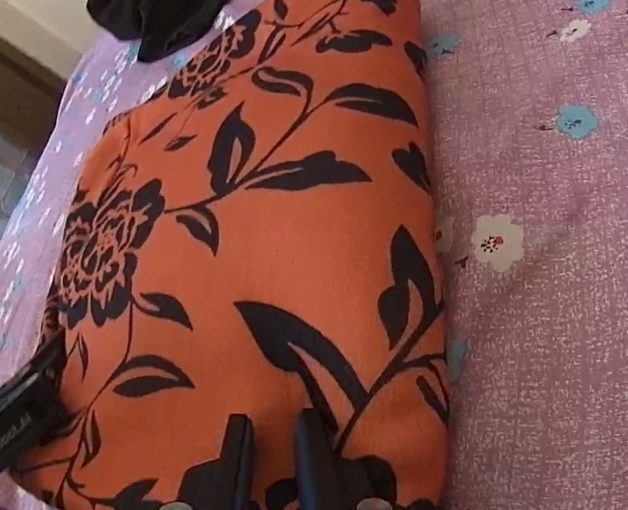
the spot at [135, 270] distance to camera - 6.5 inches
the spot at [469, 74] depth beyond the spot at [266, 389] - 2.7 inches
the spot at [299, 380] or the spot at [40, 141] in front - The spot at [299, 380]
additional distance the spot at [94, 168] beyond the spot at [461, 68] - 2.8 inches
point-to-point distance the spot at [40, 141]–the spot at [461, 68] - 45.4 inches
